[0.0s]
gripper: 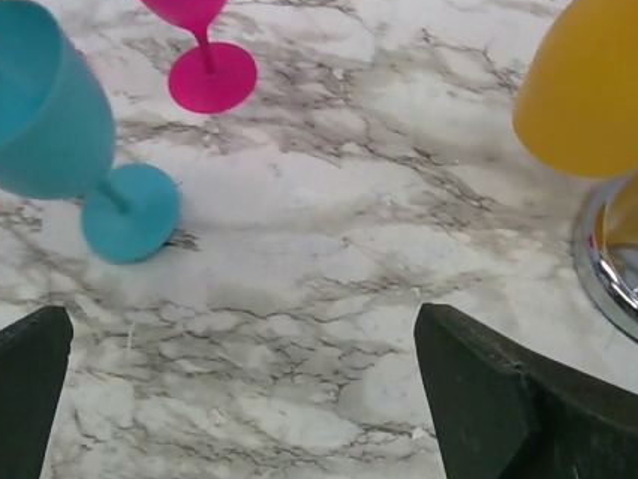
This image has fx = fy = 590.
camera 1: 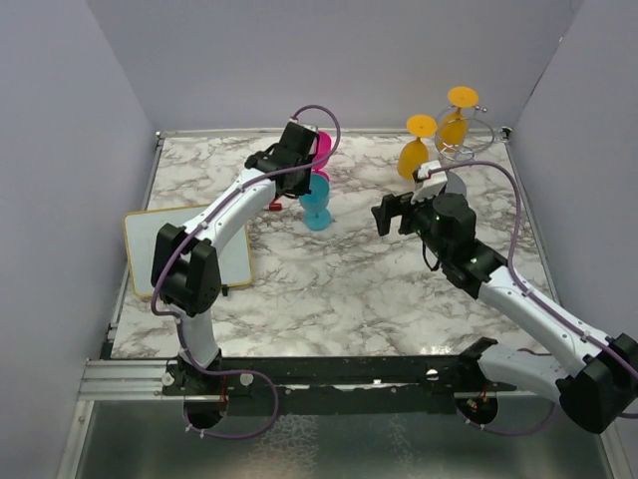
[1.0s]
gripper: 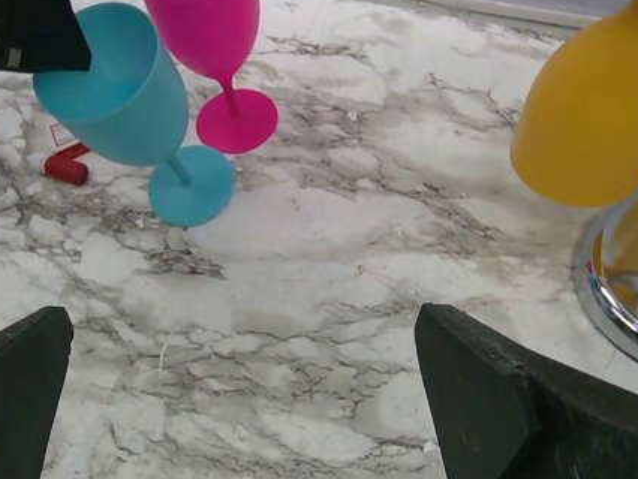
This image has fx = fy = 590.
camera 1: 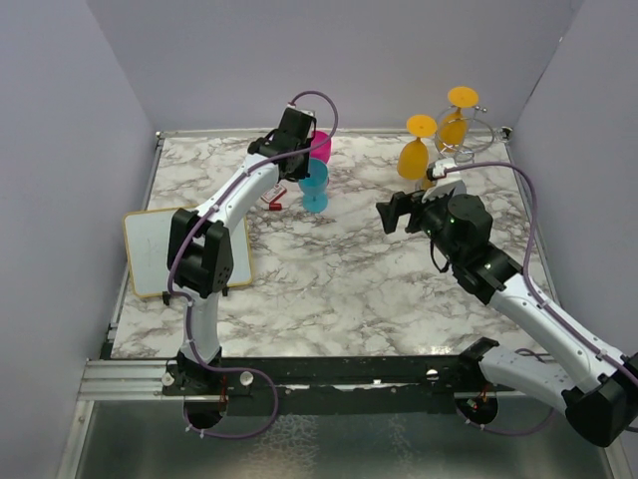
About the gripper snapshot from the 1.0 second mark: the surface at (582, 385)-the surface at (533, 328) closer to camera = the surface at (582, 385)
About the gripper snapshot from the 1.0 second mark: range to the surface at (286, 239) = 462 millimeters
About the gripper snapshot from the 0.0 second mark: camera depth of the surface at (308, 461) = 349 millimeters
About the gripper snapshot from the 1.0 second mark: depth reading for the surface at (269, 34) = 580 millimeters
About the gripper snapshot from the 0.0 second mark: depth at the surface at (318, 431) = 356 millimeters
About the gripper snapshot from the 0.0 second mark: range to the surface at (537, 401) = 90 millimeters
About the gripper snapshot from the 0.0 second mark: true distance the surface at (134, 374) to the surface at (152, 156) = 170 millimeters
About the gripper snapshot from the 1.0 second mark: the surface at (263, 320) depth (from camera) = 429 millimeters
